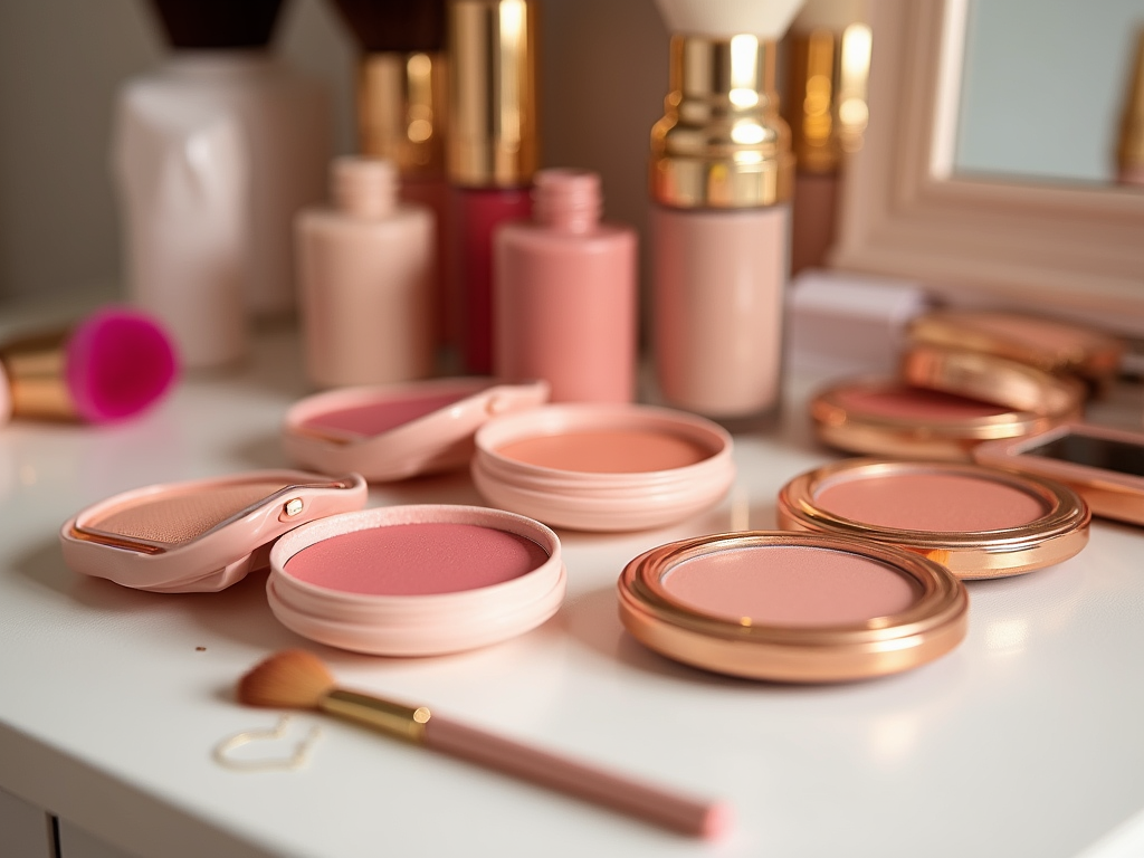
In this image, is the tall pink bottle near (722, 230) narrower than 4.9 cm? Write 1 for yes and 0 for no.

1

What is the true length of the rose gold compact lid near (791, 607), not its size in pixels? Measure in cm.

7.0

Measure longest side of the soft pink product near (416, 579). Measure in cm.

6.2

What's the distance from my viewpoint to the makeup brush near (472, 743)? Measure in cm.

37.9

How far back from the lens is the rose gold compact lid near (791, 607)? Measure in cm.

41.3

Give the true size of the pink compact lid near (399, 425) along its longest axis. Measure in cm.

6.8

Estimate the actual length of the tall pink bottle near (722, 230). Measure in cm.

10.1

